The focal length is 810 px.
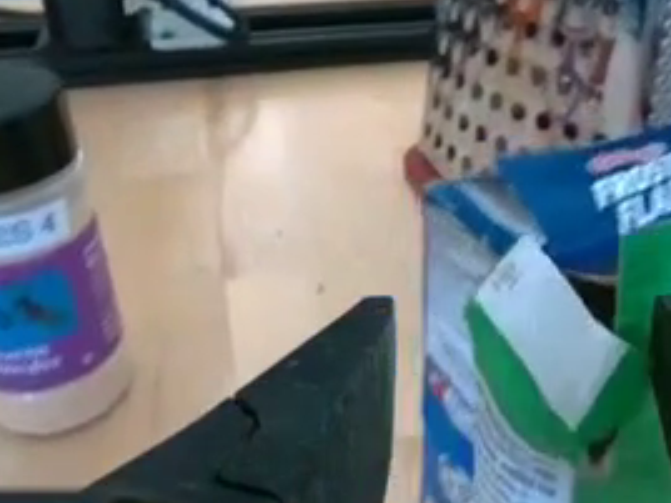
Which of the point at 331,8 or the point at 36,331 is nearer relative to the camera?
the point at 36,331

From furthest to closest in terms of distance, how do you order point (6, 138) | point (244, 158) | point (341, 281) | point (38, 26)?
point (38, 26)
point (244, 158)
point (341, 281)
point (6, 138)

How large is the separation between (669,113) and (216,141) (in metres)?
0.241

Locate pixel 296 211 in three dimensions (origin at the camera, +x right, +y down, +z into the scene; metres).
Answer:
(-0.017, -0.019, 0.383)

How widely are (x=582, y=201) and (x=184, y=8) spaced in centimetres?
40.6

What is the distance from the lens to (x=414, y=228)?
1.209ft

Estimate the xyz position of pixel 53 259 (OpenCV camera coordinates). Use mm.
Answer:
(-79, 2, 245)

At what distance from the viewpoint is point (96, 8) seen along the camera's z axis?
489 millimetres

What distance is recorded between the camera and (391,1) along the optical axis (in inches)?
22.42

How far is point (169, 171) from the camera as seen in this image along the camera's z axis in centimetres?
41.7

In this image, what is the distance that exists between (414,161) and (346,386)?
12.89 inches

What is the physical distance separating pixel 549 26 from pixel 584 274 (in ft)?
0.598

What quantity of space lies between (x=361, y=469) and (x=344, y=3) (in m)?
0.523

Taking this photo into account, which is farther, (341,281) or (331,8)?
(331,8)

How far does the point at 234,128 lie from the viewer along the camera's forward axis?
1.478 feet

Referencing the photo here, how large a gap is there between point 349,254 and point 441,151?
2.64 inches

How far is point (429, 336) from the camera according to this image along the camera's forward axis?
0.598 ft

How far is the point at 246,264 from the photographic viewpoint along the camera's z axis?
0.352 m

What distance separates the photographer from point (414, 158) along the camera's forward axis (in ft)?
1.312

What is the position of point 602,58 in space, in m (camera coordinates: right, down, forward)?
(0.098, -0.071, 0.284)

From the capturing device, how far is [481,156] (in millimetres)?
345

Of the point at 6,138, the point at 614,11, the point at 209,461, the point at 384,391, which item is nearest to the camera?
the point at 209,461

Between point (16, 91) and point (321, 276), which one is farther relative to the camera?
point (321, 276)
